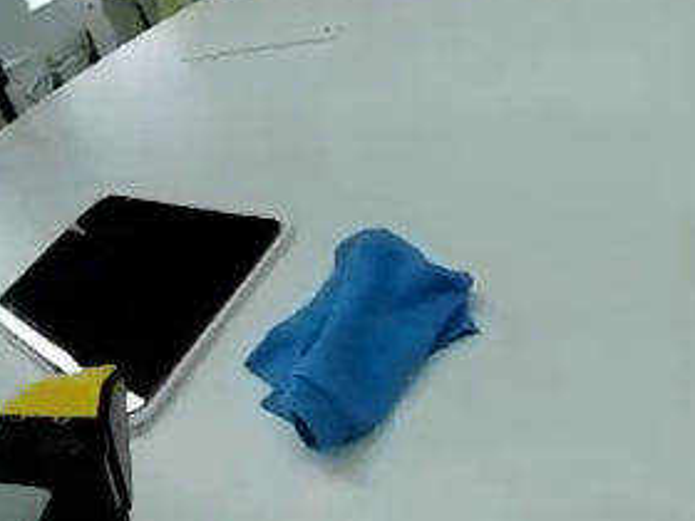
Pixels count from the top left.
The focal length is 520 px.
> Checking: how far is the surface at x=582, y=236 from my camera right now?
Roughly 9.7 inches
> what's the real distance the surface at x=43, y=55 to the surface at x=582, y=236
Roughly 206.8 inches
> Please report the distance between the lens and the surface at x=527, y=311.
Roughly 8.9 inches
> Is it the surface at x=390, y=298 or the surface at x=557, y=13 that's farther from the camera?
The surface at x=557, y=13
